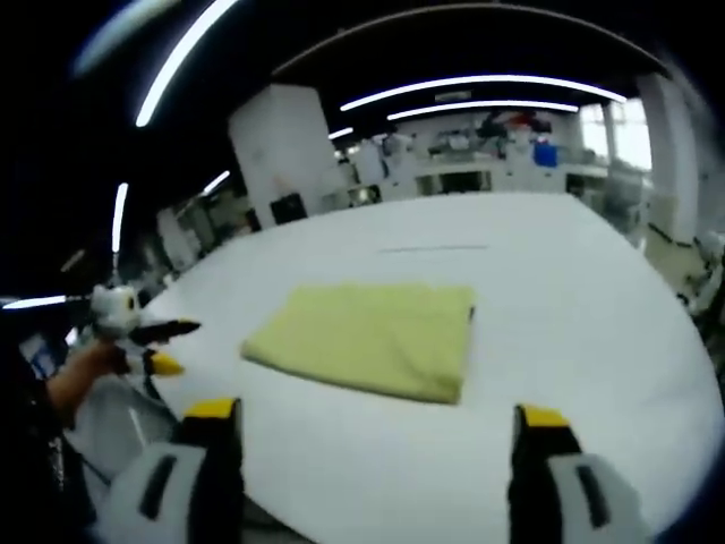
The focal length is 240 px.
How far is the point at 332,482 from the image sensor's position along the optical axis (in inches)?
6.78

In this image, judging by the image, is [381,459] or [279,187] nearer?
[381,459]

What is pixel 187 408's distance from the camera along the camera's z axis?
280mm

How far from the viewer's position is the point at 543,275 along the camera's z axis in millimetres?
350

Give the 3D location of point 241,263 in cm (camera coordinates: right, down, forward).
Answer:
(-58.6, -13.4, 94.7)

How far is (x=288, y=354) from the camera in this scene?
351 mm

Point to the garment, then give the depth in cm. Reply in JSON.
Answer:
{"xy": [368, 338], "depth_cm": 33.9}

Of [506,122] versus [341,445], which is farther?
[506,122]

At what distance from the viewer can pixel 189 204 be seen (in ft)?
13.113

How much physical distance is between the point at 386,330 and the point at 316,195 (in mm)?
3037

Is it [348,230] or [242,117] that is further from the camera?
[242,117]

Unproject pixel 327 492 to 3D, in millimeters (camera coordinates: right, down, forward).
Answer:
(-42, 186, 163)

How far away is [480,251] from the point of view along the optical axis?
48.4cm

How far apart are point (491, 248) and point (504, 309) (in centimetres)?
22.0

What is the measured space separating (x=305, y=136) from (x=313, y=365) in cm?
339.2

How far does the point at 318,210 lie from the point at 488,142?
469.6 cm

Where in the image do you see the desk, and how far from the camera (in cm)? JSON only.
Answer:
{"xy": [566, 283], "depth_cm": 31.1}

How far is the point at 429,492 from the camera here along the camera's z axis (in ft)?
0.480

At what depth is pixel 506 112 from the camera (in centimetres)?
409.6
